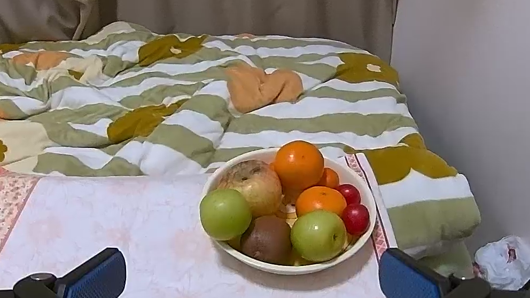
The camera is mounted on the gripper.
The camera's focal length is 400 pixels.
What's the grasp width for the kiwi seen at 266,239 in cm? Leave out the unit.
4.6
For the pink floral cloth seen at 148,235 and the kiwi seen at 266,239, whose distance to the camera is larger?
pink floral cloth
I want the one farther from the camera, the cream bowl seen at 367,227 or the striped quilt seen at 158,96.
striped quilt
